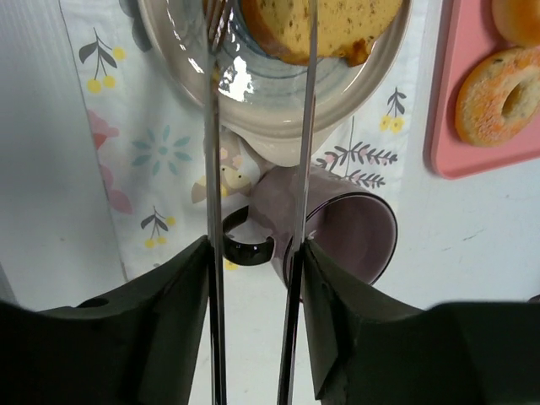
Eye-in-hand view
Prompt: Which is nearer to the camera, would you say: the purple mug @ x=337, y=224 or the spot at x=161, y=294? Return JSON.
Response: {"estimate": "spot at x=161, y=294"}

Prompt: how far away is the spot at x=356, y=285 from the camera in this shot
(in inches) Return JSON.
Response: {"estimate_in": 3.6}

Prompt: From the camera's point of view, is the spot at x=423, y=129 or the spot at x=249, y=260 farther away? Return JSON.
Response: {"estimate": "spot at x=423, y=129"}

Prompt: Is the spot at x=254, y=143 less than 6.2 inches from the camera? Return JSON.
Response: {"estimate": false}

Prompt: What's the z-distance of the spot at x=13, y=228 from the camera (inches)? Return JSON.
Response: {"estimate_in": 8.7}

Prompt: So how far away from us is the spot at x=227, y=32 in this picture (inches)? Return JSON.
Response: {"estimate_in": 8.4}

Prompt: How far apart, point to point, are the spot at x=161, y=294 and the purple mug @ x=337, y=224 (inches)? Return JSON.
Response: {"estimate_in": 8.4}

